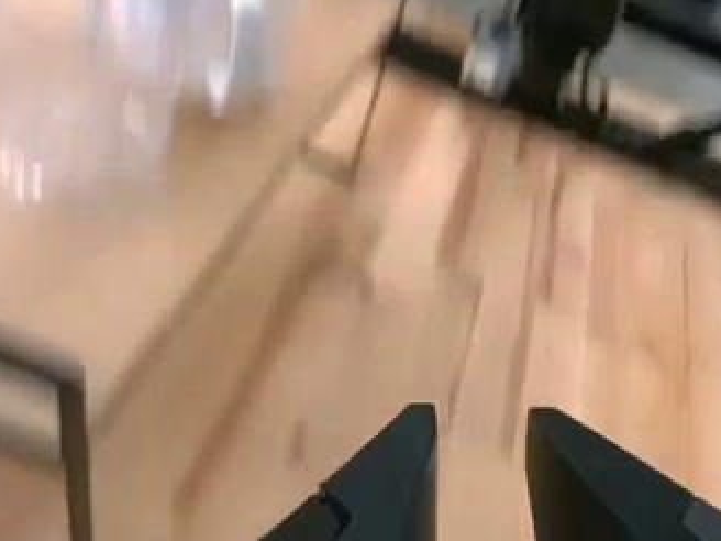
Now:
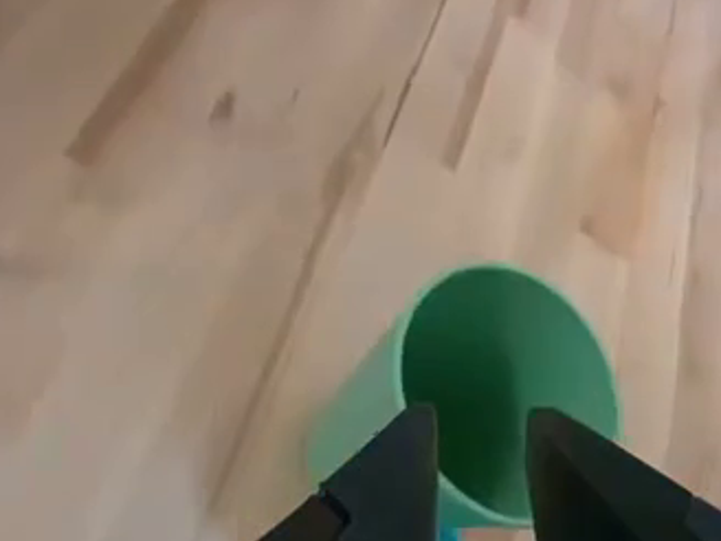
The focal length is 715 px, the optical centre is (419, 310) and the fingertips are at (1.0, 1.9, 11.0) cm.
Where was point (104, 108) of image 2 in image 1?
[197, 462]
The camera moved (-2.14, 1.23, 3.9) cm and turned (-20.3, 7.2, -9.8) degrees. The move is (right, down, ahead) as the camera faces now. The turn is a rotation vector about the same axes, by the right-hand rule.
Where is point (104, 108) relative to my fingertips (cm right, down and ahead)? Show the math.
Match in image 1: (197, 462)
Lens distortion: small
Without the rotation = (197, 462) rotated by (20.3, -7.2, 9.8) degrees = (92, 158)
Shift in y = 158 - 108 = 50 px
Pixels from centre = 158 - 310 = -152 px
Depth = (focal length · move down - pixels from centre · move ahead) / shift = (715 · 1.23 - (-152) · 3.9) / 50 = (879.45 - (-592.8)) / 50 = 1472.25 / 50 = 29.4 cm
Right of the camera ≈ -13.1 cm
Down from the camera ≈ -8.4 cm
Offset = (right, down, depth) - fingertips = (-13.1, -8.4, 29.4) - (1.0, 1.9, 11.0) = (-14.1, -10.3, 18.4) cm
Between the fingers? no
